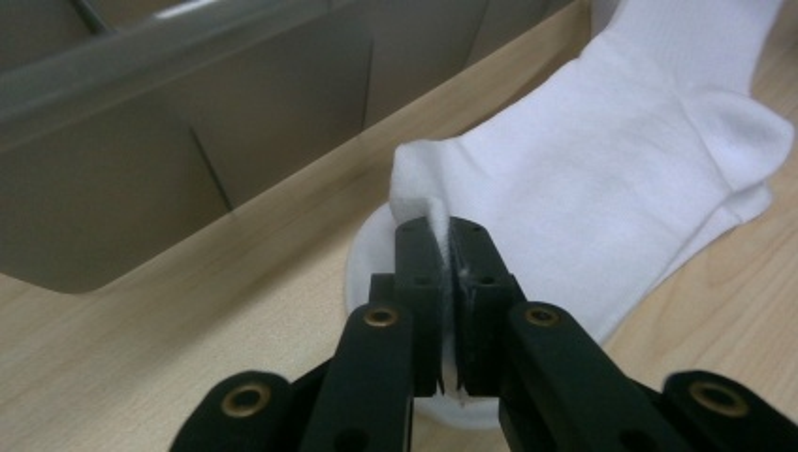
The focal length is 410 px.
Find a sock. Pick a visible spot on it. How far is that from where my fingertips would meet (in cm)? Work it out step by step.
Where the fingertips would meet: at (434, 253), depth ≈ 11.4 cm
Sock: at (610, 174), depth ≈ 15.2 cm
Forward = object depth - fingertip depth = 15.2 - 11.4 = 3.8 cm
Right of the fingertips ≈ 7.0 cm
Down from the fingertips ≈ -2.7 cm
Total distance = sqrt(forward^2 + right^2 + down^2) = sqrt(3.8^2 + 7.0^2 + (-2.7)^2) = 8.4 cm
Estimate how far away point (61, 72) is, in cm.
6.5
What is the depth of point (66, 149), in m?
0.081
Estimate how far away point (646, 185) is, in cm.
15.1
